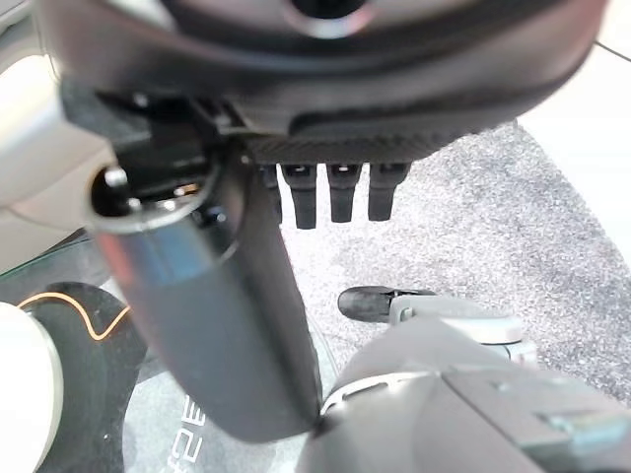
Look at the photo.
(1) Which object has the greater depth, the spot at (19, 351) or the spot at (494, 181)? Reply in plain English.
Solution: It's the spot at (494, 181).
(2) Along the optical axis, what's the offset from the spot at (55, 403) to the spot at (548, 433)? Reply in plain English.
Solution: -21.2 cm, approximately.
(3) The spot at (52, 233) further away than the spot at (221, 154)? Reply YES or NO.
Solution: YES
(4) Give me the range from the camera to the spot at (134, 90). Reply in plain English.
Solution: Roughly 5.2 cm.
